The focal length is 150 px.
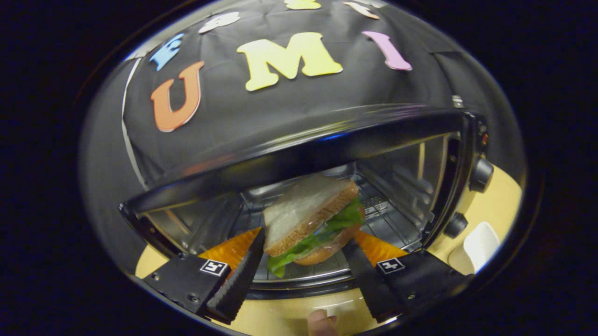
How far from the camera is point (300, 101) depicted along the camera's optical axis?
1.524 feet

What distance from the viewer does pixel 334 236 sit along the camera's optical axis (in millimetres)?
113

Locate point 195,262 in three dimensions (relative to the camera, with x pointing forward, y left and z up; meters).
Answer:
(0.061, 0.067, -0.067)

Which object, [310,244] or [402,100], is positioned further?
[402,100]

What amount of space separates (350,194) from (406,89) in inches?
27.21

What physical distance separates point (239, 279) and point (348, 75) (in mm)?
645

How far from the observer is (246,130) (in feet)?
1.57

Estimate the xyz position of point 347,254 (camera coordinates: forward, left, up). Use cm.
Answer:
(11.1, -4.3, -8.5)

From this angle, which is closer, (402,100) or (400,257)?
(400,257)

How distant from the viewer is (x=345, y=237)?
11.5 centimetres

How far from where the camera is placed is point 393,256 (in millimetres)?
77

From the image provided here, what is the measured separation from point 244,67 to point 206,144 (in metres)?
0.36

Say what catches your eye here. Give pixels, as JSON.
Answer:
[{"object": "oven", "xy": [299, 154]}]

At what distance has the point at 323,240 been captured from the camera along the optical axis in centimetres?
11.3

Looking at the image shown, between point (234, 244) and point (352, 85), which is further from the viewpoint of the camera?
point (352, 85)

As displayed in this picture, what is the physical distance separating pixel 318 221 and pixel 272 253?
0.174 feet

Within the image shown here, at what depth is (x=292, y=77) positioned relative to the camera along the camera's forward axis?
1.406 ft

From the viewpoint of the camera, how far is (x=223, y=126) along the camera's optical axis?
459mm
